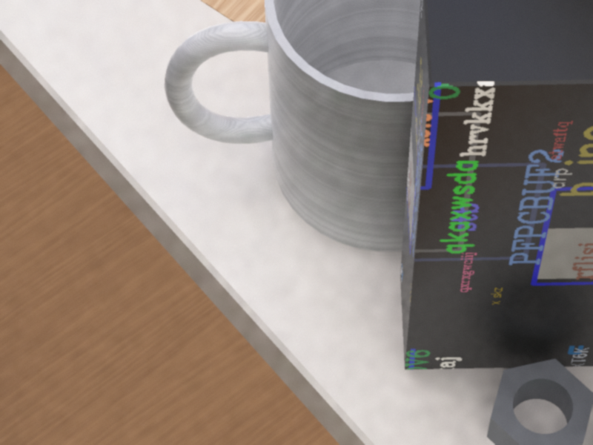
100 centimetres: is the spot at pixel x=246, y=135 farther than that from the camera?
no
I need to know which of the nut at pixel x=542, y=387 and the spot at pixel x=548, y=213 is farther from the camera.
nut at pixel x=542, y=387
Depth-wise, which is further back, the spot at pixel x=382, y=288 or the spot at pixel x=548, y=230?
spot at pixel x=382, y=288
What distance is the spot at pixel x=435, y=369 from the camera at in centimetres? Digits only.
63.5
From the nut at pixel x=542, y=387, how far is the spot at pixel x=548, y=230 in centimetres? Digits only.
9.1
